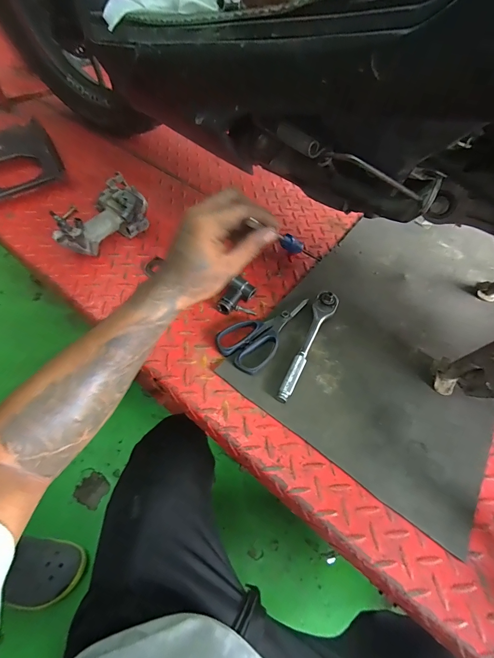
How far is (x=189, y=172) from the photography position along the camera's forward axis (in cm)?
71.5

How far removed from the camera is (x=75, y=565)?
0.706m

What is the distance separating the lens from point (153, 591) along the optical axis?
1.443 ft

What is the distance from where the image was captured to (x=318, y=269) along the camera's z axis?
553mm

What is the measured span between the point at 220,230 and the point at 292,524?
81.0 cm

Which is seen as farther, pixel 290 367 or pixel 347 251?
pixel 347 251

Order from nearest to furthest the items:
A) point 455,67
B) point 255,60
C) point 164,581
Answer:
point 455,67, point 255,60, point 164,581

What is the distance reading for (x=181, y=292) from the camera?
32.2 cm

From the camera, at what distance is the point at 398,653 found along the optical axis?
472 millimetres

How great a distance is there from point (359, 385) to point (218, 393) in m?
0.190

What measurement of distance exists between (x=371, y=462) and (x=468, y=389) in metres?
0.157

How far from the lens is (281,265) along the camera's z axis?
1.818ft

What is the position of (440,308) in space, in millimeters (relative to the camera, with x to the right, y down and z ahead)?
(325, -34, 524)

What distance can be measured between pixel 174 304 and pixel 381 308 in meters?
0.352

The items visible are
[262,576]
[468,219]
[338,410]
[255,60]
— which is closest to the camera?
[255,60]

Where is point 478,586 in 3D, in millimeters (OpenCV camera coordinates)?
(227, 253, 306)

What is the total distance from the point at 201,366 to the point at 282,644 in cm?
42.8

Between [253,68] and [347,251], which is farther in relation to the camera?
[347,251]

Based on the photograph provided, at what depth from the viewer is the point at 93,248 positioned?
51.9 cm

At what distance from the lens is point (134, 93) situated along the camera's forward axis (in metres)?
0.461

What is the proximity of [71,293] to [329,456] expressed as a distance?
433 millimetres

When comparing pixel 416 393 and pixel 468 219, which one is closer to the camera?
pixel 468 219

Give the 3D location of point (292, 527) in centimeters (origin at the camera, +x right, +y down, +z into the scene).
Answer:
(11.9, 51.7, 81.4)
